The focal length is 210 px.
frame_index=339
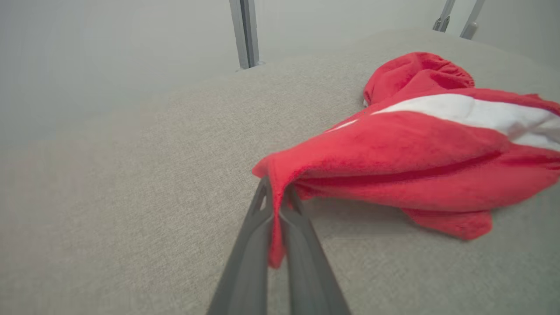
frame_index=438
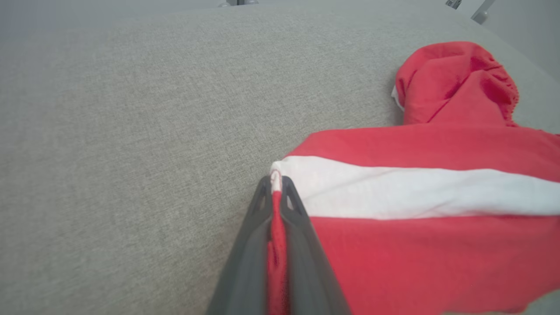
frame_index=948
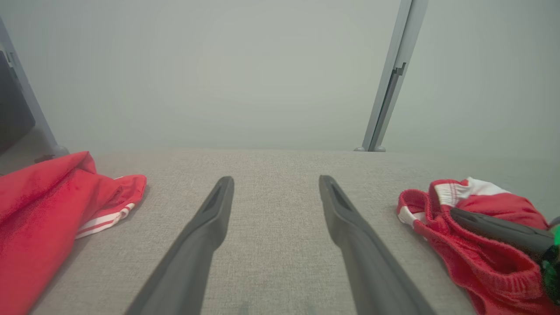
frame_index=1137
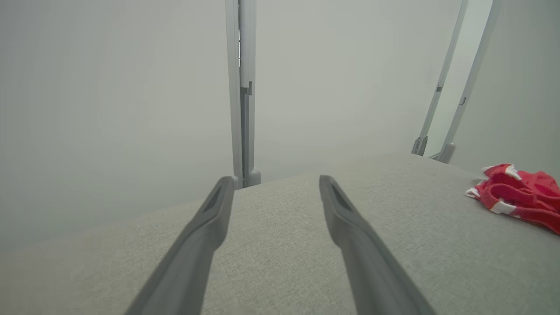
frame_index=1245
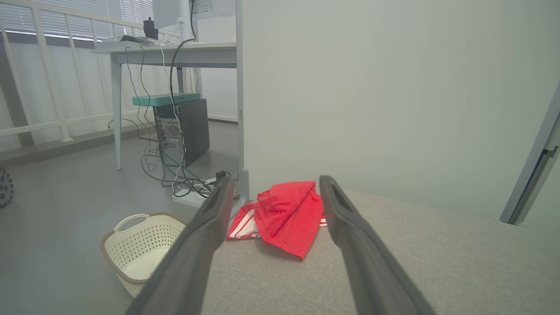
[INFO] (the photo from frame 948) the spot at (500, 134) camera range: 71.6 cm.
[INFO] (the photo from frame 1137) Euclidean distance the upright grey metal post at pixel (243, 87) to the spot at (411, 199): 45.9 cm.
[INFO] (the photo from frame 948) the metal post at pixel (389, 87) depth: 63.5 cm.
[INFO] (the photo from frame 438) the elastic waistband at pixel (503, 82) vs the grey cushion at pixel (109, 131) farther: The elastic waistband.
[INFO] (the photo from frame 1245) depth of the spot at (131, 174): 139.8 cm.
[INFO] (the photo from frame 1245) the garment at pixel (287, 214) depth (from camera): 35.7 cm.
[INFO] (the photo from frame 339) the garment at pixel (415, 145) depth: 12.0 cm.
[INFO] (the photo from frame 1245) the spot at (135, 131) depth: 201.9 cm.
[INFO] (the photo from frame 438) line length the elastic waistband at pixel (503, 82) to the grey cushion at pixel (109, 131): 32.9 cm.
